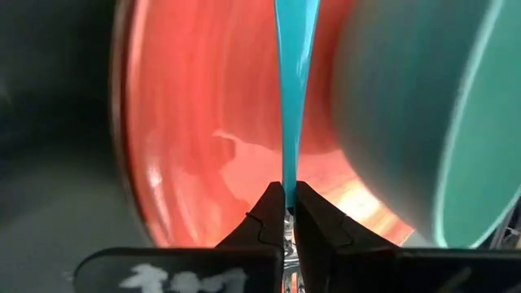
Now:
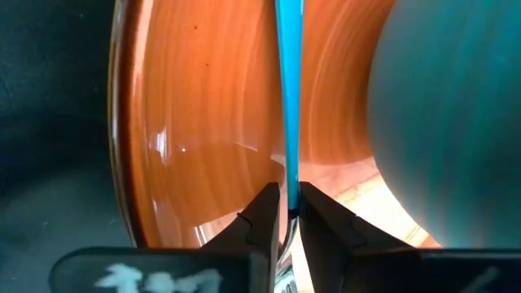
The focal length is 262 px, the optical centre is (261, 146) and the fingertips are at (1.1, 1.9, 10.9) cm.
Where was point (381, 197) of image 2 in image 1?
[353, 188]
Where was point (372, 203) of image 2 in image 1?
[346, 195]
